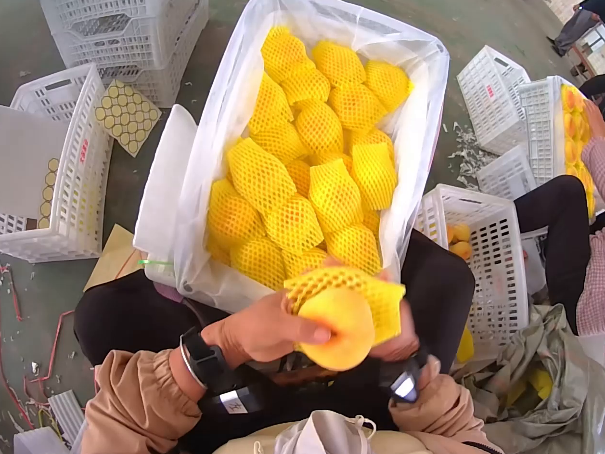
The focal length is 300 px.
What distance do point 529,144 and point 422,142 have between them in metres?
0.711

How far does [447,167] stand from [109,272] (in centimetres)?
116.1

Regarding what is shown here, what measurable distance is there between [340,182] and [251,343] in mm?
305

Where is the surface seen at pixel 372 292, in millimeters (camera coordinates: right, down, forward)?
(66, 63, 271)

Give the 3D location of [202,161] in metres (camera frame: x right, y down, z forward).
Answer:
(-0.152, -0.097, 0.418)

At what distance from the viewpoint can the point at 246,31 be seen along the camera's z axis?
1.300 feet

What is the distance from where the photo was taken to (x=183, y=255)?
407mm

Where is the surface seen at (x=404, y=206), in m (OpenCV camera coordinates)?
(0.172, -0.036, 0.477)

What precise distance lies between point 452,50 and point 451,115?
65.5 centimetres

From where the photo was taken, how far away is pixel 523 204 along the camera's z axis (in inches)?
28.24

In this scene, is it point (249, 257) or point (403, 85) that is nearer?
point (249, 257)

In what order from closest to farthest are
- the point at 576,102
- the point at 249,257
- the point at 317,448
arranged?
the point at 317,448 → the point at 249,257 → the point at 576,102

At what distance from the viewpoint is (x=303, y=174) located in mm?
511

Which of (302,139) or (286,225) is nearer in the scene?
(286,225)

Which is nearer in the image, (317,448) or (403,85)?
(317,448)

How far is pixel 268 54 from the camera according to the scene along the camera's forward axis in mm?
482

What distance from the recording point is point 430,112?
17.95 inches

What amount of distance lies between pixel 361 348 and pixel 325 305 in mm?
55

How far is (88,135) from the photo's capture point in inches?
22.63

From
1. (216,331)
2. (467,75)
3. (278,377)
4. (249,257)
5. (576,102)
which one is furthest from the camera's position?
(467,75)

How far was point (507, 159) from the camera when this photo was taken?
85.0 centimetres

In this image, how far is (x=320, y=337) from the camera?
237 millimetres

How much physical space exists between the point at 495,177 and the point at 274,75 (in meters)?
0.924
